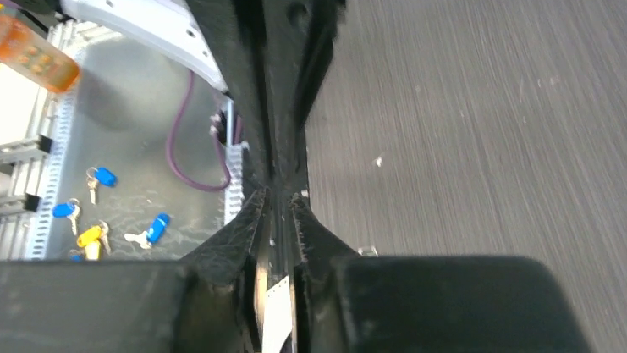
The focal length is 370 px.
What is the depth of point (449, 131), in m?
0.485
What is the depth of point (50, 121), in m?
0.734
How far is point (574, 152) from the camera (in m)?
0.431
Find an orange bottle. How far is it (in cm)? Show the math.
Pixel: (8, 40)
Endpoints: (3, 63), (28, 27)
Apparent size = √((28 - 3)² + (63 - 27)²) = 44 px
True size ≈ 7.7 cm
Distance from the camera = focal length × true size / apparent size = 370 × 7.7 / 44 = 64.8 cm
